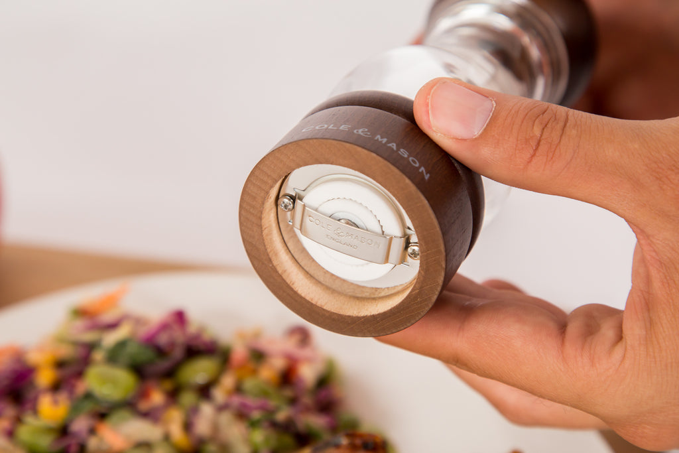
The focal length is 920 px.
Query: The metal bracket near (347, 236) — depth?
A. 23.4 centimeters
B. 11.4 centimeters
C. 48.1 centimeters
Result: A.
Query: Any idea how wide the metal bracket near (347, 236) is?
Result: 0.7 centimeters
